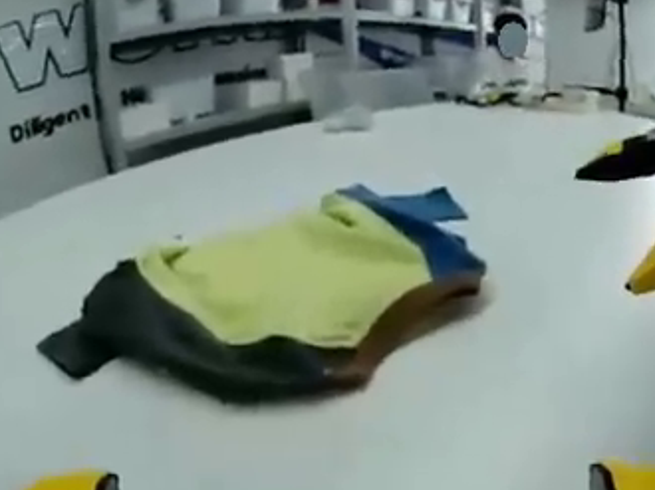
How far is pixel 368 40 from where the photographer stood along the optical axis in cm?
335.2

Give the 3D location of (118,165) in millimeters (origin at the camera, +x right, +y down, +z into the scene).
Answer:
(-1034, -405, 1880)

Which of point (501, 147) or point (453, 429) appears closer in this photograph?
point (453, 429)

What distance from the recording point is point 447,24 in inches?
116.75

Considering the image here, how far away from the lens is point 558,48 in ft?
14.742

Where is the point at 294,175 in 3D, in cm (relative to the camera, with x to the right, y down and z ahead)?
(-5.5, -11.6, 69.7)

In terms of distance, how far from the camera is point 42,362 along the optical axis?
0.944ft

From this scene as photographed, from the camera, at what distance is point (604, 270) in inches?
13.05

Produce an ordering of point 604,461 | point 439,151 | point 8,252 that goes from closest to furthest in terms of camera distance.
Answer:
point 604,461 < point 8,252 < point 439,151

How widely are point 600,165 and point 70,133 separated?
268.8 cm

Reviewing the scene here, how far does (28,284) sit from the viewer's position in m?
0.430

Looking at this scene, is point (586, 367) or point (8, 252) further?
point (8, 252)

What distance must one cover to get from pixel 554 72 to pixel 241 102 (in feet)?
14.079

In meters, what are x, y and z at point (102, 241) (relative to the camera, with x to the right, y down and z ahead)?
(-0.310, -0.011, 0.523)

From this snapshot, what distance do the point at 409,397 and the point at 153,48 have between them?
2.765 meters

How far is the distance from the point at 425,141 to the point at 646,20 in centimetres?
548.2

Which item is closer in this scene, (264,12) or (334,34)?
(264,12)

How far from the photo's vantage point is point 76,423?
0.743ft

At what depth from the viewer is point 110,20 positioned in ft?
5.515

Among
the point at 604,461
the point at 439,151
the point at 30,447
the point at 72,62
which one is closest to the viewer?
the point at 604,461

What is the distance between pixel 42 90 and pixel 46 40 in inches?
12.22

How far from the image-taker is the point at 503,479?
0.170 m

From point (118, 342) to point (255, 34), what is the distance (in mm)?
2936
